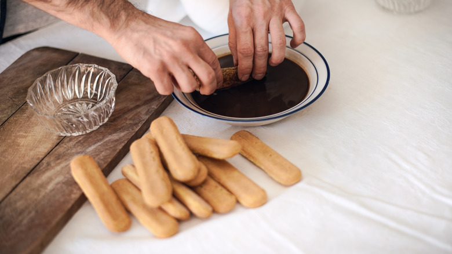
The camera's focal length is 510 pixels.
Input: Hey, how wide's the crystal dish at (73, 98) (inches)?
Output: approx. 5.2 in
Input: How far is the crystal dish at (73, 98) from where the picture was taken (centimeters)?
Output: approx. 78.2 cm
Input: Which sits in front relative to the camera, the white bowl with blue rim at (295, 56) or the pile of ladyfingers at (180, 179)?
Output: the pile of ladyfingers
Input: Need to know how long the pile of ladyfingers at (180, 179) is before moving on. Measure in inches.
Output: approx. 10.0 in
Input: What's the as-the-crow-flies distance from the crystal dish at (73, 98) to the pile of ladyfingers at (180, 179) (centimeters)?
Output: approx. 27.5 cm
